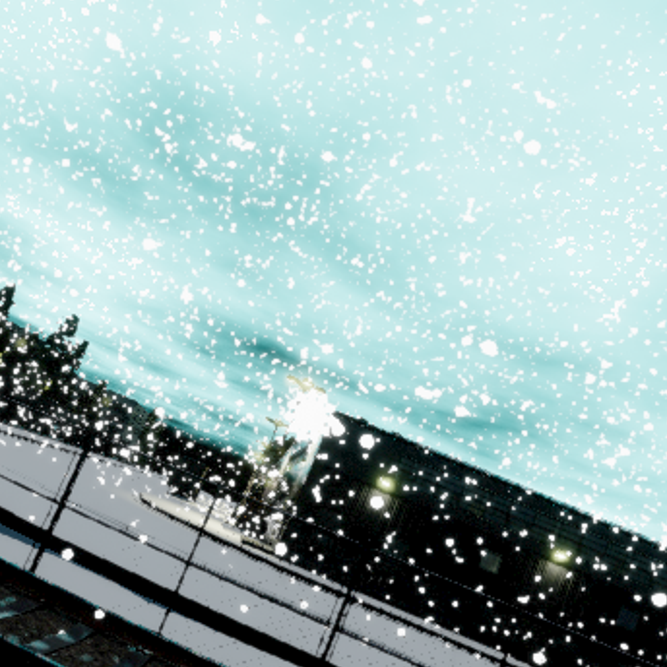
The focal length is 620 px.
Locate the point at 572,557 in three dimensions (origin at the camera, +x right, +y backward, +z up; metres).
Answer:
(11.90, -31.67, -11.48)

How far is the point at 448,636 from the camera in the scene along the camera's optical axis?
82.9 feet

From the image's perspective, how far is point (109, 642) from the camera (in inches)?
230

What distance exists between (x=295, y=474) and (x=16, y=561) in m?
32.1

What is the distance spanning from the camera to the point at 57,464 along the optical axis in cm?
3387

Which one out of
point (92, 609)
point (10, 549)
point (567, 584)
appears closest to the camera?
point (92, 609)

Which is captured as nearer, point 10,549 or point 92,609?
point 92,609

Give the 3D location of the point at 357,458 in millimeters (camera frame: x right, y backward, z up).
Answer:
(1156, -31227, -6520)

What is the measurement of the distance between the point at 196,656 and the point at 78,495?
1805 cm

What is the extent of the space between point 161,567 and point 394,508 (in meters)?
20.5

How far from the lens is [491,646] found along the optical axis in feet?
97.9

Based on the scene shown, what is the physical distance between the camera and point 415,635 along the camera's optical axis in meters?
23.2

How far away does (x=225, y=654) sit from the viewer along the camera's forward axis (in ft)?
25.9

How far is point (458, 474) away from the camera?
105ft

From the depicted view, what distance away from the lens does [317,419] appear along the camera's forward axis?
2116 millimetres

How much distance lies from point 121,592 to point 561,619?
28204 mm

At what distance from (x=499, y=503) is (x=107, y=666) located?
96.0ft

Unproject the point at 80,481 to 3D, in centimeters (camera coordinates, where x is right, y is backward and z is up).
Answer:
(-1255, -2872, -743)

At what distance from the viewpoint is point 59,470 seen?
100 feet

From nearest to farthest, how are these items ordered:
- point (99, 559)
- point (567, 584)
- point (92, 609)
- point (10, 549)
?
point (92, 609) → point (10, 549) → point (99, 559) → point (567, 584)

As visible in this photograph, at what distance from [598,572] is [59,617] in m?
31.7
